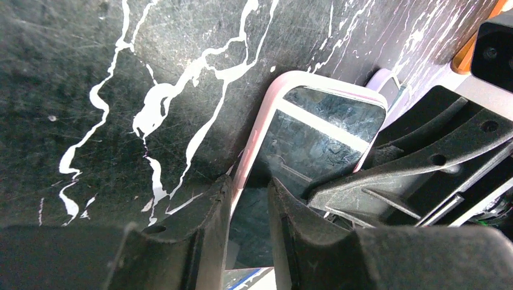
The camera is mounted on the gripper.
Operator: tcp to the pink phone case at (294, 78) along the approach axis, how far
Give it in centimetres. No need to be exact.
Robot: 2 cm.
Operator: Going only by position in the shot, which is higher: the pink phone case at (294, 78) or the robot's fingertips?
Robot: The pink phone case at (294, 78).
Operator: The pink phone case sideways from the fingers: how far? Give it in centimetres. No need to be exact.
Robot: Right by 2 cm.
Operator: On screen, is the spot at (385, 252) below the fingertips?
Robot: Yes.
